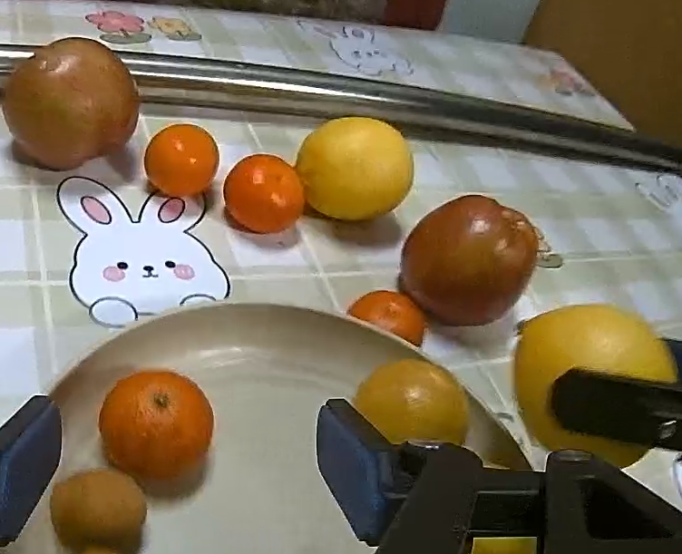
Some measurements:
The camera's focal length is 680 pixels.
In this photo, does the point at <607, 437> lie less than 10 cm from the point the shot was taken from? Yes or no? Answer: no
If I'm looking through this camera, how far away is the point at <277, 530> in centimeters? Answer: 22.5
the depth at the point at <231, 274> in centimeters? Answer: 30.8
